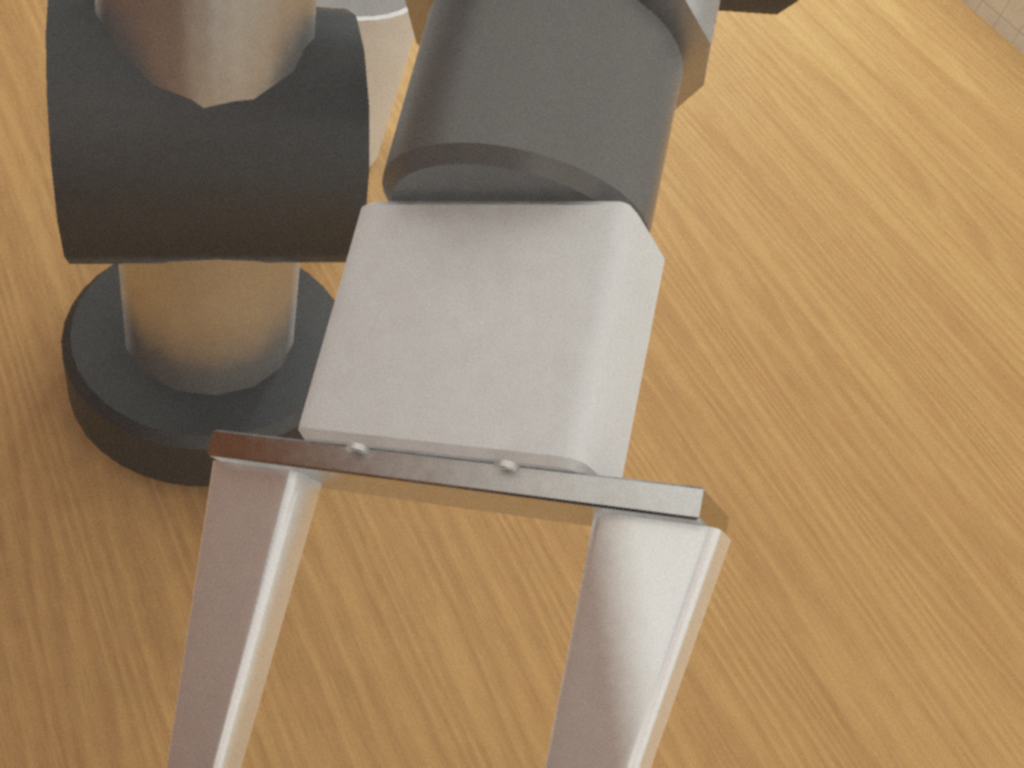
closer to camera (point (697,143) vs point (508,147)):
point (508,147)
depth to point (677,506):
7.5 inches
camera depth of point (703,646):
18.4 inches
point (191,265) observed depth:
15.7 inches
closer to camera (point (272,279) vs point (275,113)):
point (275,113)
spatial distance point (508,147) to point (272,279):
9.1 inches
distance from point (191,265) to point (677,506):
10.3 inches
